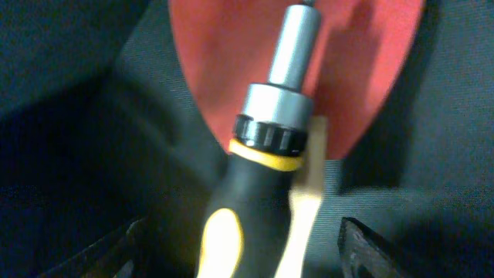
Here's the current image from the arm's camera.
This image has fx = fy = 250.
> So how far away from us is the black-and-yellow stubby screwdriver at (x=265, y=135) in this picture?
7.2 cm
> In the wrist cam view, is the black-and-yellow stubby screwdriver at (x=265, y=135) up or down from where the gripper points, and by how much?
up by 4.2 cm
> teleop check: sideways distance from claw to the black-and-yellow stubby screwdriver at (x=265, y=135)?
right by 0.6 cm
